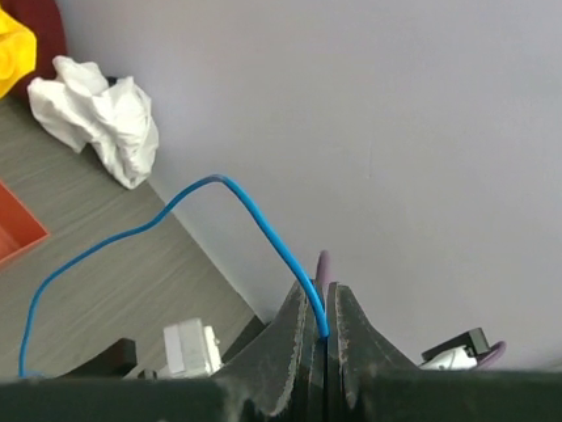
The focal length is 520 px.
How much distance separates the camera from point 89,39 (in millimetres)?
884

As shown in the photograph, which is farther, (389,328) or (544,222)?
(389,328)

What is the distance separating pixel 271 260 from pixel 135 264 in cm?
23.7

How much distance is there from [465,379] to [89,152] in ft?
2.83

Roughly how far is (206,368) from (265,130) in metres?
0.57

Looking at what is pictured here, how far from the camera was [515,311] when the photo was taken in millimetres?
769

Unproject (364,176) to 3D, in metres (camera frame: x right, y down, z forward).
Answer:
(0.129, -0.053, 0.781)

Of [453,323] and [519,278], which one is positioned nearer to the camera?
[519,278]

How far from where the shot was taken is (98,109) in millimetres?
753

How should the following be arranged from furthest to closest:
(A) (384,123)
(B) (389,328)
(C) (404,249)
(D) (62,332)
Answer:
(B) (389,328) → (C) (404,249) → (A) (384,123) → (D) (62,332)

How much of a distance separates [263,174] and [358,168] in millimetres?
162

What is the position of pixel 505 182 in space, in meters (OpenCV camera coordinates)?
(0.317, -0.040, 0.700)

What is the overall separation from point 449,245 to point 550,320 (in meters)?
0.20

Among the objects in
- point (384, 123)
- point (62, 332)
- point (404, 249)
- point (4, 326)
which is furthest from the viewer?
point (404, 249)

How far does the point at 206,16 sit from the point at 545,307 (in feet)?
2.21

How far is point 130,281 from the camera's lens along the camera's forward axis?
2.518ft

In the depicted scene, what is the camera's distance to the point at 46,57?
2.622 feet

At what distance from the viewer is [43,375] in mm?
653

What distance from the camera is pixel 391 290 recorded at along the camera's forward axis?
843 millimetres

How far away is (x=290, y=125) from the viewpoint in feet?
2.62

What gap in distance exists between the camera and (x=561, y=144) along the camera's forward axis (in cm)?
65.1

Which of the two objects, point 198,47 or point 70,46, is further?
point 70,46

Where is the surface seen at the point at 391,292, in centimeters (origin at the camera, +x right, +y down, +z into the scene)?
(18.4, 13.7, 84.6)
